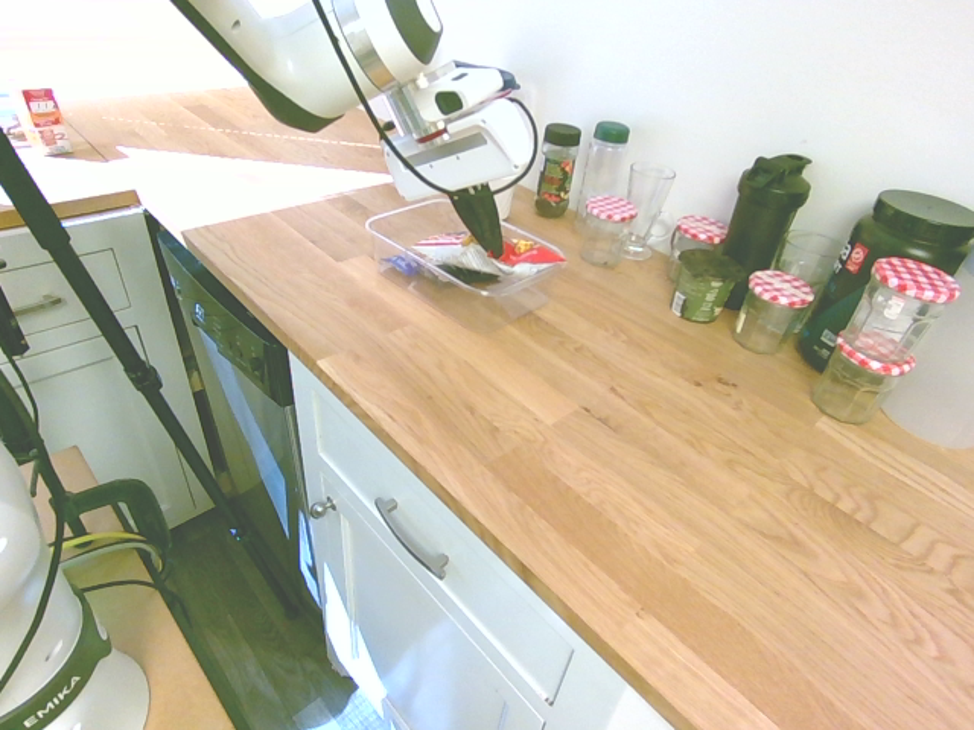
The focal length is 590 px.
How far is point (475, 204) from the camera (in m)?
0.699
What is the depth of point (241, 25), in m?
0.460
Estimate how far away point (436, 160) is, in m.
0.681
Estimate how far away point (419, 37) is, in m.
0.516
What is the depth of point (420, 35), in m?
0.517
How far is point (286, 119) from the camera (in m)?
0.553
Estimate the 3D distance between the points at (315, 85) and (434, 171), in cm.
18.7
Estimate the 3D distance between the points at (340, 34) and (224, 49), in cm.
9.6
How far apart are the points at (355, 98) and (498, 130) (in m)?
0.143
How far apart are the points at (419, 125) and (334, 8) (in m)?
0.147
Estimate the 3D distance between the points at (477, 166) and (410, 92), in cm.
10.2
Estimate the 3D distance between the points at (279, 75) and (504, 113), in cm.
21.9
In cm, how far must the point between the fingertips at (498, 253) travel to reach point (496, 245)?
1.8
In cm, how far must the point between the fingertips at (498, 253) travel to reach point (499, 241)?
1.9
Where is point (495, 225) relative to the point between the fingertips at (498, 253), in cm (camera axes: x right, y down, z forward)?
-0.4, -2.8, -2.6
